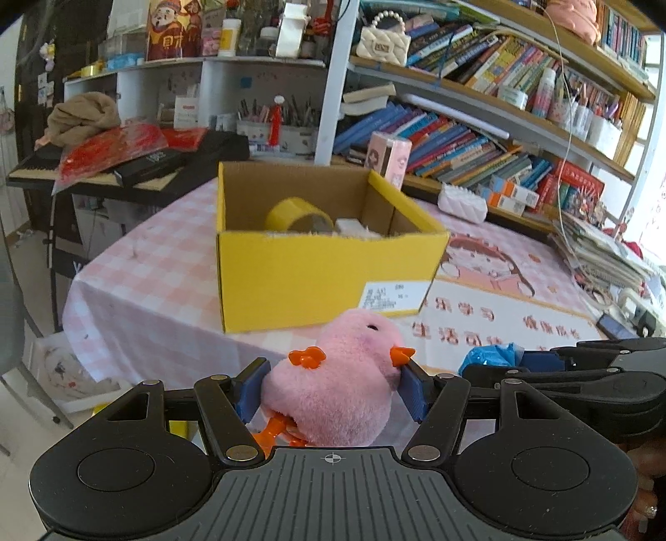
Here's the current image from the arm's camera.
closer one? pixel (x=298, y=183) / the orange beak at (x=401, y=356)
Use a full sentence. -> Comparing pixel (x=298, y=183) with the orange beak at (x=401, y=356), the nearer to the camera is the orange beak at (x=401, y=356).
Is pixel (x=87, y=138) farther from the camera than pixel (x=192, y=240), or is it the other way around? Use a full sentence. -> Measured from the camera, the farther of pixel (x=87, y=138) and pixel (x=192, y=240) is pixel (x=87, y=138).
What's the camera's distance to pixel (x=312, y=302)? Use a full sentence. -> In this image, the depth of pixel (x=312, y=302) is roughly 306 millimeters.
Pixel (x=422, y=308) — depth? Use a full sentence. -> Pixel (x=422, y=308) appears at a camera distance of 390 millimeters.
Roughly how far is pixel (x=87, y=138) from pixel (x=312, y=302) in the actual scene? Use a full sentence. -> The vector from pixel (x=87, y=138) to pixel (x=312, y=302) has a length of 1000 millimeters.
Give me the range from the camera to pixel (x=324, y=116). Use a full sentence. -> From the viewpoint of this photo, pixel (x=324, y=116) is 674 millimeters away.
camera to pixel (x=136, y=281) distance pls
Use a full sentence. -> In camera coordinates, pixel (x=136, y=281) has a depth of 332 millimeters.
